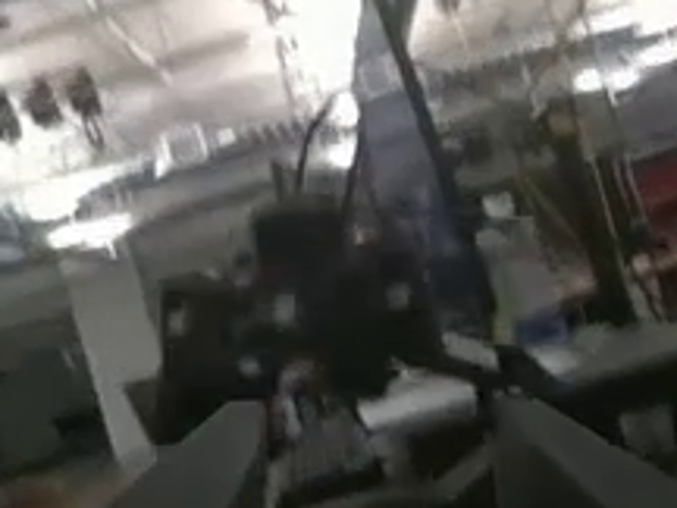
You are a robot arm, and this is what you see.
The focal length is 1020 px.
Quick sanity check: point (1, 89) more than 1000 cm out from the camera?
nope

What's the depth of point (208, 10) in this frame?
Point (208, 10) lies at roughly 495.2 cm from the camera.

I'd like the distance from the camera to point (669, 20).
Relative to the camera, point (669, 20) sits at a depth of 501.4 cm.

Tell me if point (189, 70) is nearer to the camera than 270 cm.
nope

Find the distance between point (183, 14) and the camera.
Point (183, 14) appears at a camera distance of 493.8 cm.

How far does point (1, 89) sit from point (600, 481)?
A straight line from point (600, 481) to point (1, 89) would be 513.8 cm long.

